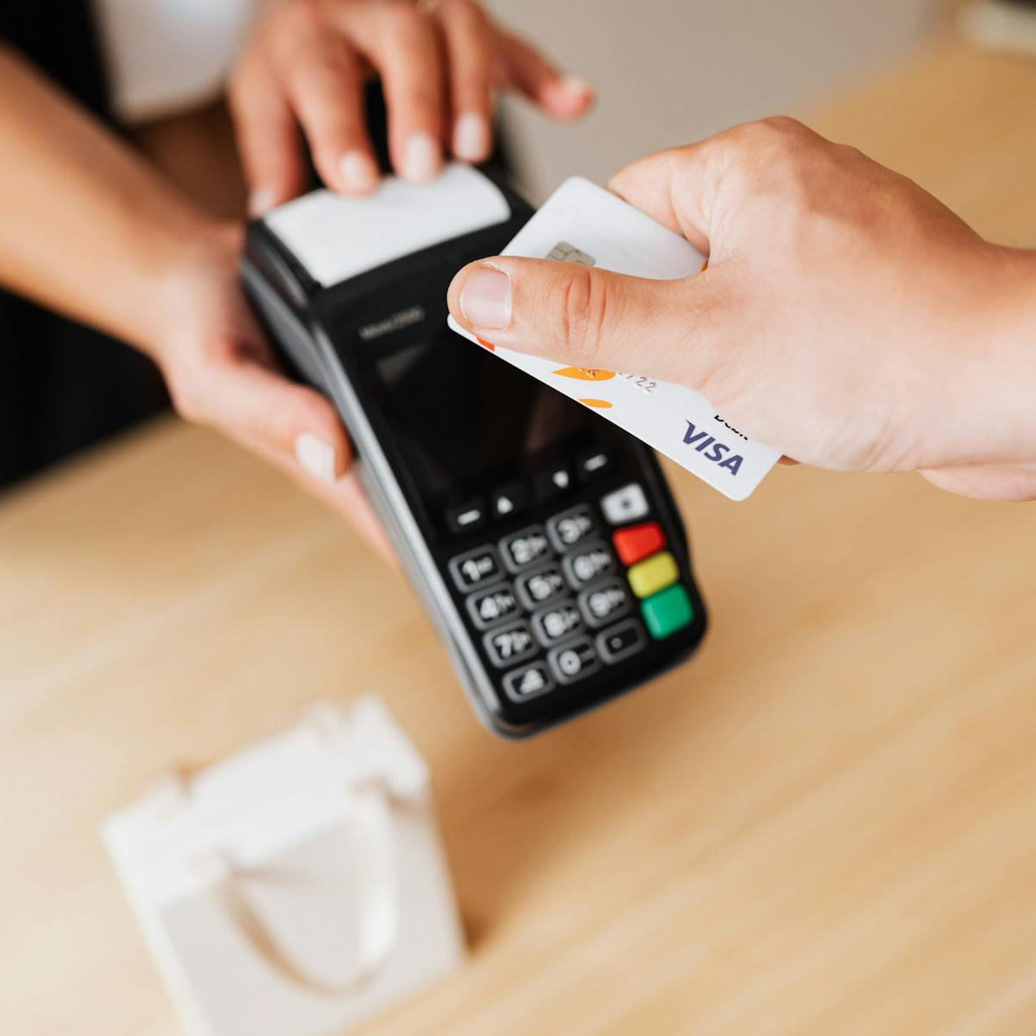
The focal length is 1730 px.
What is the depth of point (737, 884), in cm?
56.0
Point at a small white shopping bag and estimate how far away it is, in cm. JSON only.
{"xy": [292, 887], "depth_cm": 50.4}
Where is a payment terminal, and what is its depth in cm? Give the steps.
Location: (478, 454)
Edge pixels: (318, 195), (623, 689)
Apparent size = √((623 − 318)² + (689 − 195)²) = 581 px
Physical size ≈ 17.5 cm
Distance = focal length × physical size / apparent size = 1730 × 17.5 / 581 = 52.1 cm
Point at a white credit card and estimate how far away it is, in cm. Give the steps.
Location: (633, 394)
Edge pixels: (553, 195), (730, 498)
Apparent size = √((730 − 553)² + (498 − 195)²) = 351 px
Physical size ≈ 9.0 cm
Distance = focal length × physical size / apparent size = 1730 × 9.0 / 351 = 44.4 cm
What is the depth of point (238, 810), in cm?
50.8
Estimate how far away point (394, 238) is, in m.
0.51
